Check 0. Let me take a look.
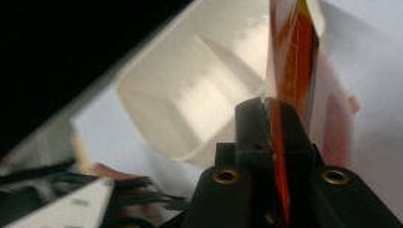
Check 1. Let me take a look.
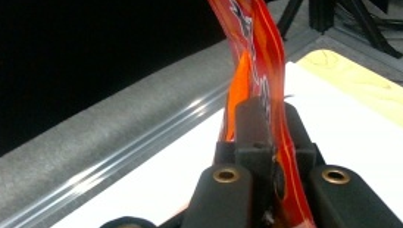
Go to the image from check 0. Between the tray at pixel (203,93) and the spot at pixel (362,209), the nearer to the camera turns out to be the spot at pixel (362,209).
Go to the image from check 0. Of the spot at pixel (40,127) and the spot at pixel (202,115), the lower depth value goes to the spot at pixel (202,115).
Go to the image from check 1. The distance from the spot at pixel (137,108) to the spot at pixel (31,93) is 0.392 m.
